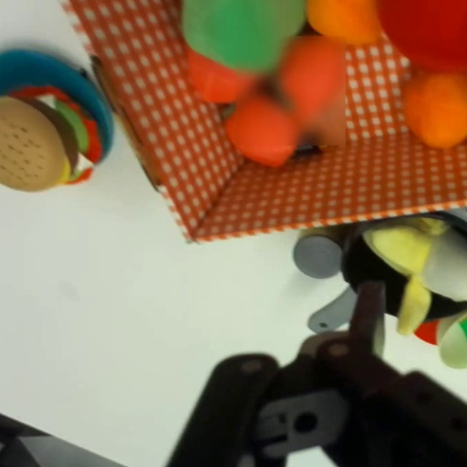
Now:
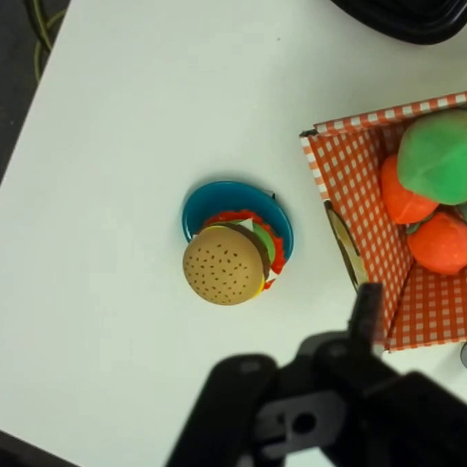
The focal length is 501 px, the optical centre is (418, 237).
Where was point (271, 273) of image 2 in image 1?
[82, 160]
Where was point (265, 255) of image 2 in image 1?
[69, 136]
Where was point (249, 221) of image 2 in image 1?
[50, 97]
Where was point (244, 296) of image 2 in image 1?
[43, 181]
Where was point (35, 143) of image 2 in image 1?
out of view
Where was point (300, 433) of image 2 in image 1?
on the gripper
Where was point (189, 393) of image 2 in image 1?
[28, 301]
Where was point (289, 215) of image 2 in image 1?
hidden
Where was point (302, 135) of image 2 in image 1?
out of view
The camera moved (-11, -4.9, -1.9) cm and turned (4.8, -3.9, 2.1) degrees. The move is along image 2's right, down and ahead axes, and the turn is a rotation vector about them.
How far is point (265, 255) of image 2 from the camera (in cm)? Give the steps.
Same point in image 1: (69, 136)
Lens distortion: small
With the camera's turn undone = (69, 136) rotated by (-4.8, 3.9, -2.1) degrees = (119, 194)
Parallax in x = 119 - 265 = -146 px
Pixels from centre = 119 - 418 = -299 px
Depth = (focal length · move right - pixels from centre · move ahead) / parallax = (501 · (-11) - (-299) · (-1.9)) / (-146) = (-5511 - 568.1) / (-146) = -6079.1 / (-146) = 41.6 cm
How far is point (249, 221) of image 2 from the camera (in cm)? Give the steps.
Same point in image 1: (50, 97)
Lens distortion: small
With the camera's turn undone = (50, 97) rotated by (-4.8, 3.9, -2.1) degrees = (102, 159)
Parallax in x = 102 - 249 = -147 px
Pixels from centre = 102 - 418 = -316 px
Depth = (focal length · move right - pixels from centre · move ahead) / parallax = (501 · (-11) - (-316) · (-1.9)) / (-147) = (-5511 - 600.4) / (-147) = -6111.4 / (-147) = 41.6 cm
